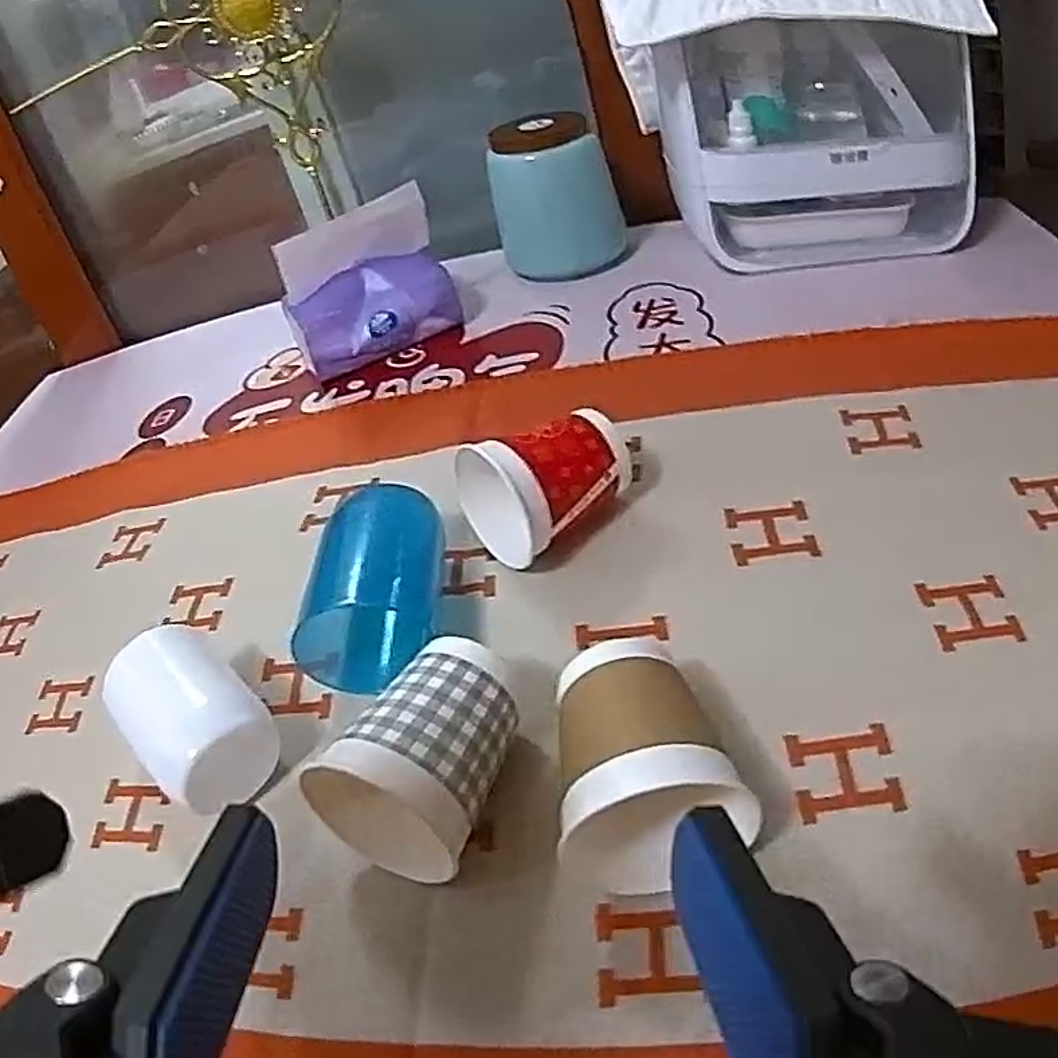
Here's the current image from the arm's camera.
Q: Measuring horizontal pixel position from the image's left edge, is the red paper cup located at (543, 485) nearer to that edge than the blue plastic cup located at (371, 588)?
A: no
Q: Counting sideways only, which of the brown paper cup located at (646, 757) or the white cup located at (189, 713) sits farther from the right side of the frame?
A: the white cup
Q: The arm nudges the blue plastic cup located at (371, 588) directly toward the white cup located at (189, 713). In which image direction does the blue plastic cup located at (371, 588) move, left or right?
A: left
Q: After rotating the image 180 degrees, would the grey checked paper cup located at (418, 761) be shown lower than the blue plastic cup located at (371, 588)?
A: no
